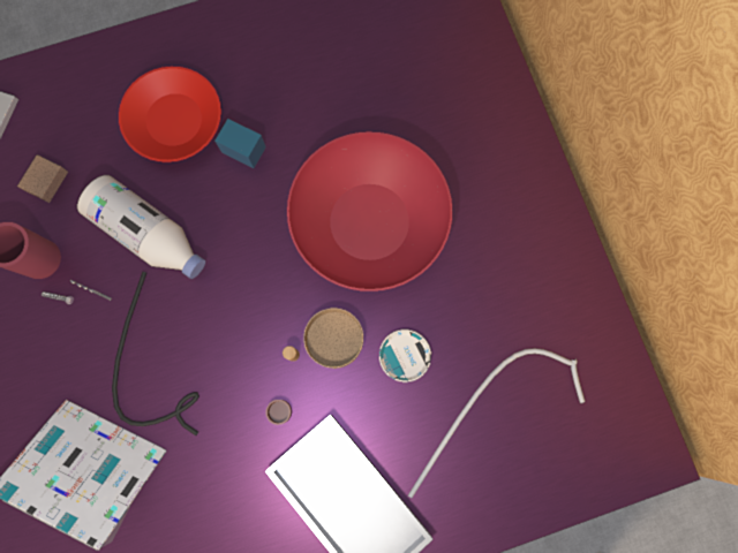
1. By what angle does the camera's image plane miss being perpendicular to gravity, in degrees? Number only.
11
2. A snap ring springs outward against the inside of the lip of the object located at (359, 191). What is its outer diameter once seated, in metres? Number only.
0.21
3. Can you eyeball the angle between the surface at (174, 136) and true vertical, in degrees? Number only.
90
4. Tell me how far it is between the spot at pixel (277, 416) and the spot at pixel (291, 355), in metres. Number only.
0.09
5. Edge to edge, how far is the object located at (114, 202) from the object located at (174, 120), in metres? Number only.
0.05
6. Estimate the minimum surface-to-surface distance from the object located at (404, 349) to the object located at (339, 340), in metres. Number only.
0.02
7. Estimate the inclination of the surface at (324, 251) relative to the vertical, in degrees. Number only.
47
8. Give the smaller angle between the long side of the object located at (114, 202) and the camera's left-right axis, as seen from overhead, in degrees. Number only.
36
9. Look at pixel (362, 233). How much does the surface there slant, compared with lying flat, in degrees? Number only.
0
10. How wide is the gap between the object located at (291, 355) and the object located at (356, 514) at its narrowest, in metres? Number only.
0.08
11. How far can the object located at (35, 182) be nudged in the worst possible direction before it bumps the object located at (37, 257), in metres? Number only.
0.05
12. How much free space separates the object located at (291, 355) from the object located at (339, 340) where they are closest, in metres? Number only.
0.01
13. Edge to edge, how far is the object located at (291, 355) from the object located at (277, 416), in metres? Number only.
0.05
